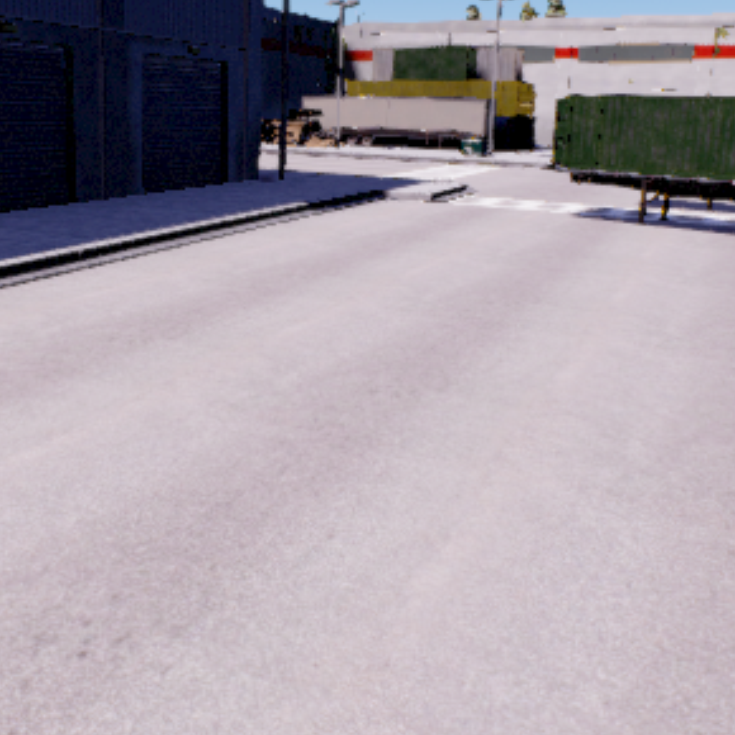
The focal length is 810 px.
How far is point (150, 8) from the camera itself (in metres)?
23.4

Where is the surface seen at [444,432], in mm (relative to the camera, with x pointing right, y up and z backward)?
(723, -578, -8278)

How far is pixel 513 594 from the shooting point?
18.8 feet

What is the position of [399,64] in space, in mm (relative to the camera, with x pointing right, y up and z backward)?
(2522, 25198, -64738)

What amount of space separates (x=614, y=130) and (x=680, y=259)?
6.47 meters

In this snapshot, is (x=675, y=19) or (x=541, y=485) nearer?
(x=541, y=485)

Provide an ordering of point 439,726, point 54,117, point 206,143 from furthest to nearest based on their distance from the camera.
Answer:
point 206,143
point 54,117
point 439,726

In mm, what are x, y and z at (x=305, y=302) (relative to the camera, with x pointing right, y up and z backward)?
(-1043, 1107, -13060)

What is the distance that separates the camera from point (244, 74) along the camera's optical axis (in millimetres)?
28854

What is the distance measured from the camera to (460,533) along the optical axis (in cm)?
642

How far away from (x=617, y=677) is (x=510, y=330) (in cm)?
744

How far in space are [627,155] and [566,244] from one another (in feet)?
17.1

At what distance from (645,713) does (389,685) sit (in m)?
1.35

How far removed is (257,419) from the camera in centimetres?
828

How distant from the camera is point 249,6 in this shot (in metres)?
28.0

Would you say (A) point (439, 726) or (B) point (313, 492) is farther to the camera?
(B) point (313, 492)

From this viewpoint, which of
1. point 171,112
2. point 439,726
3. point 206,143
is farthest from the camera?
point 206,143

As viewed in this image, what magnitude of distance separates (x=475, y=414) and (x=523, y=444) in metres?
0.81

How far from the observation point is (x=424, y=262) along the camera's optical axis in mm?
16913

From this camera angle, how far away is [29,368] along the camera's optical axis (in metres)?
9.31

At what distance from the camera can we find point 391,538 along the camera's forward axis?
20.6 ft

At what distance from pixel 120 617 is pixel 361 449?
10.1ft

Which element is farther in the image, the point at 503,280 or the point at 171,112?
the point at 171,112
